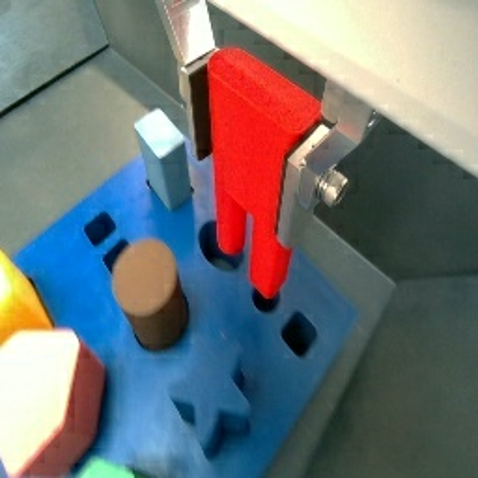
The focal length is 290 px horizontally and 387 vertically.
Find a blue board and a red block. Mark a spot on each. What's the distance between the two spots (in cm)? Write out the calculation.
Blue board: pixel (260, 385), depth ≈ 20.1 cm
Red block: pixel (258, 114), depth ≈ 11.4 cm
Difference in the image plane ≈ 11.3 cm
Depth difference = 20.1 - 11.4 = 8.7 cm
Distance = sqrt(difference in the image plane^2 + depth difference^2) = sqrt(11.3^2 + 8.7^2) = 14.3 cm
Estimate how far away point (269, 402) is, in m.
0.197
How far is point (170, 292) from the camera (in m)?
0.176
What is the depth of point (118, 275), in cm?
18.1
